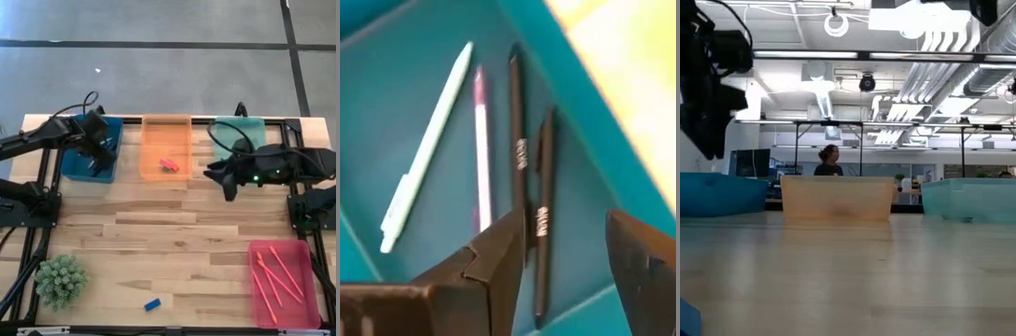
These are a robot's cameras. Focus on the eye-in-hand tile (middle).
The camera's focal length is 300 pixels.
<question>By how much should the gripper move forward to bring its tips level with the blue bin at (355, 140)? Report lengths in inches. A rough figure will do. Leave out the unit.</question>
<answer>4</answer>
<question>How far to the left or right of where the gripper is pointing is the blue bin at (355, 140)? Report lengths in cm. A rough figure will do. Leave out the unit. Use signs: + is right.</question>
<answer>-14</answer>
